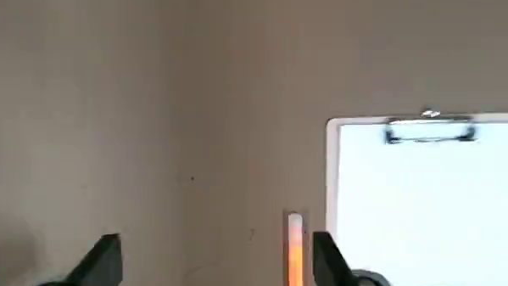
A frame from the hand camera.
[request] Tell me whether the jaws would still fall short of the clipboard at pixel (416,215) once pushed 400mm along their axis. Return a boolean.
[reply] false
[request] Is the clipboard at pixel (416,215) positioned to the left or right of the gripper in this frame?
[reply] right
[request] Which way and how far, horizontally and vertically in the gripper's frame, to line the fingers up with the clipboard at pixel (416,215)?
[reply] 218mm right, then 85mm down
